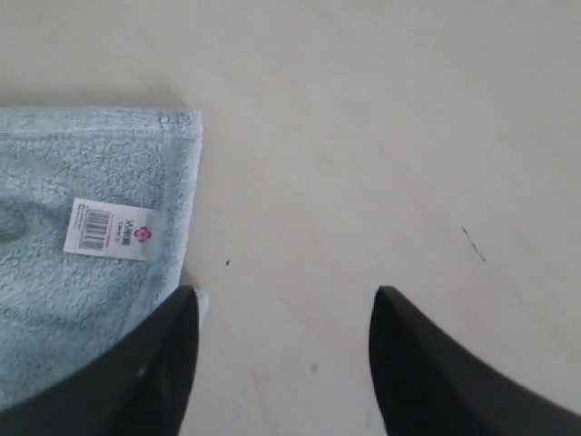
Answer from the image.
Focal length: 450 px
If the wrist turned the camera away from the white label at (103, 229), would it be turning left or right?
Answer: right
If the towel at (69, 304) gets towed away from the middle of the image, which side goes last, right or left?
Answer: right
